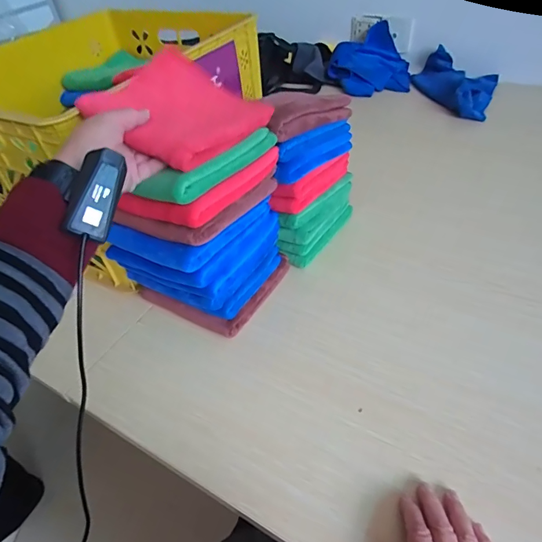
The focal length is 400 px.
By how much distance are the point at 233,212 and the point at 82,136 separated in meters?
0.18

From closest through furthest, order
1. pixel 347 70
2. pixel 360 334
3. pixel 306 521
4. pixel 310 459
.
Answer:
pixel 306 521, pixel 310 459, pixel 360 334, pixel 347 70

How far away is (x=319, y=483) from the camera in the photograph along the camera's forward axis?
1.361ft

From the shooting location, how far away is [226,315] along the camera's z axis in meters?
0.54

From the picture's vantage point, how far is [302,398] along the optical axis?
1.593 feet

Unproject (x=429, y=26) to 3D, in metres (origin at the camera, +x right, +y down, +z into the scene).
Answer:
(0.464, -0.715, 1.178)

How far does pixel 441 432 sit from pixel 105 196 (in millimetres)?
411

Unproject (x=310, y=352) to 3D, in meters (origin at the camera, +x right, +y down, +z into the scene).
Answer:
(0.052, 0.107, 0.530)

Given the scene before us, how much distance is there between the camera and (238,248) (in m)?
0.53

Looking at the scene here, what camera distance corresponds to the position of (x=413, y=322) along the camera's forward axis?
0.52 metres

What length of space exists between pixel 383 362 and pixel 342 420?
9.2 cm

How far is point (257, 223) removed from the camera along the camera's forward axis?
0.55 metres

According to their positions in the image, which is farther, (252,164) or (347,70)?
(347,70)

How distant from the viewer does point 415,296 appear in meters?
0.54

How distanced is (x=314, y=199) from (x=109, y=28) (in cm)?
65.2

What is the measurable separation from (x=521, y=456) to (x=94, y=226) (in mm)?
466

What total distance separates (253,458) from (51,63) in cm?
85.0

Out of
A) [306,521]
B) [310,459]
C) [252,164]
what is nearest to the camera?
[306,521]

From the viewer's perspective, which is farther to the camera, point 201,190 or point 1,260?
point 201,190

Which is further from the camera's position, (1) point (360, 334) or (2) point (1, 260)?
(1) point (360, 334)

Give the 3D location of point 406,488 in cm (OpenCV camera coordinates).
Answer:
(13.5, 21.6, 39.9)

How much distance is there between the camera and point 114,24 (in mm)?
876

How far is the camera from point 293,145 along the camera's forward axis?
0.54 m
